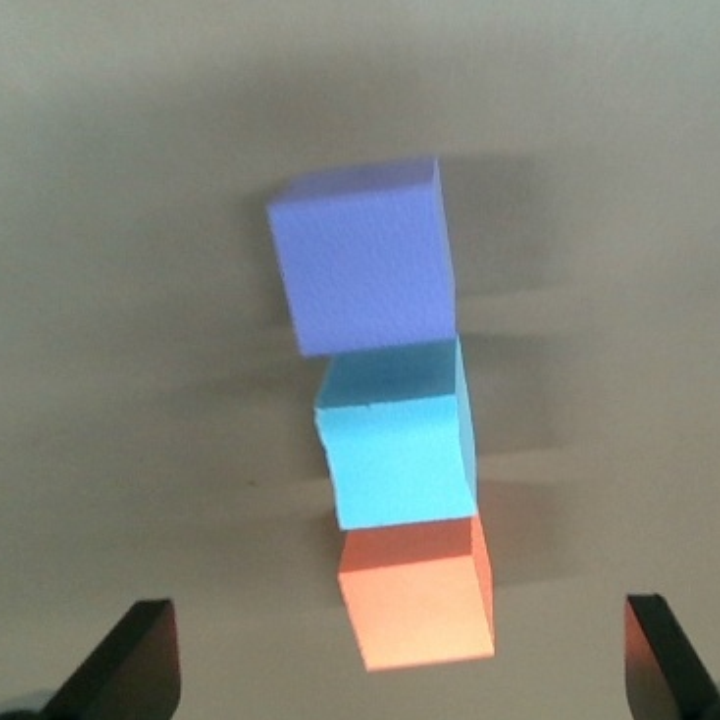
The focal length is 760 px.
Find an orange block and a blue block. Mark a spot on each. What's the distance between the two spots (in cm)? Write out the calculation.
Orange block: at (418, 595), depth ≈ 35.4 cm
Blue block: at (358, 230), depth ≈ 27.9 cm
Difference across the image ≈ 16.1 cm
Depth difference = 35.4 - 27.9 = 7.5 cm
Straight-line distance = √(difference across the image² + depth difference²) = √(16.1² + 7.5²) = 17.8 cm
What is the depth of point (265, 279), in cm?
35.3
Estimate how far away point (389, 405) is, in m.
0.296
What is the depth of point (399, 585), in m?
0.353
